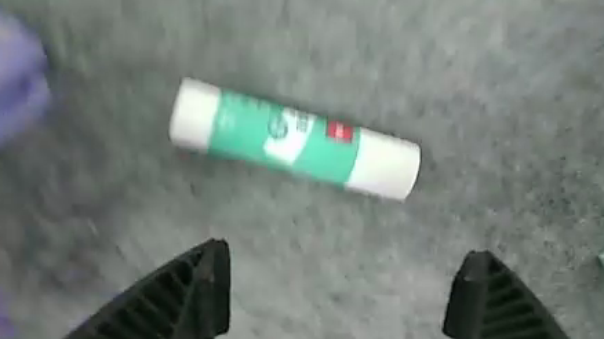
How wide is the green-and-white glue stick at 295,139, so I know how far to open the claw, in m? About 0.021m.
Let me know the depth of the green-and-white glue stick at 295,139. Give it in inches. Close to 8.3in.
